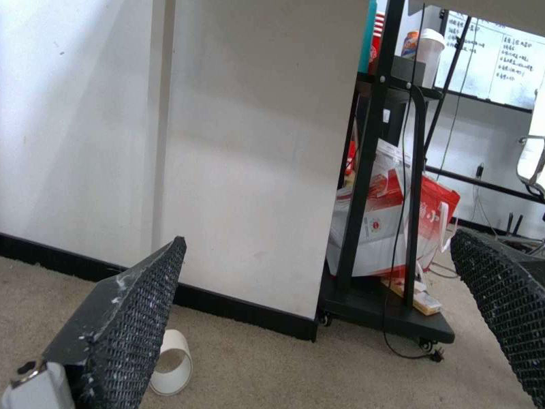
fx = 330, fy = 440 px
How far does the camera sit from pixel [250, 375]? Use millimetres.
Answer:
730 mm
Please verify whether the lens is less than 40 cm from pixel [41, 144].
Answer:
No
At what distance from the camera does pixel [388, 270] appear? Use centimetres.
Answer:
98.9 cm
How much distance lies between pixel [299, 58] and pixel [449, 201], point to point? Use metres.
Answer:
0.681 m
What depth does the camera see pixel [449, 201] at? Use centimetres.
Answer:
109.9 cm
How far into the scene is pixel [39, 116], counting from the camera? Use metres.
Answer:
0.830 m
